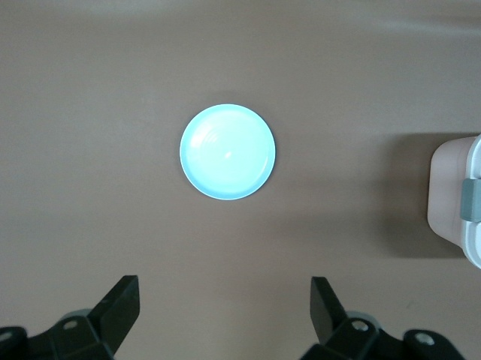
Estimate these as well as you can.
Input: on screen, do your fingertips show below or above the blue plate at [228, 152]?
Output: below
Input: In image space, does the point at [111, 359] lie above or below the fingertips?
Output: below
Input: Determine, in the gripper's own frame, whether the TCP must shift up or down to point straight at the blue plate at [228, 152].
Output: up
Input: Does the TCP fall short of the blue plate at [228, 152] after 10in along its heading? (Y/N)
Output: Y
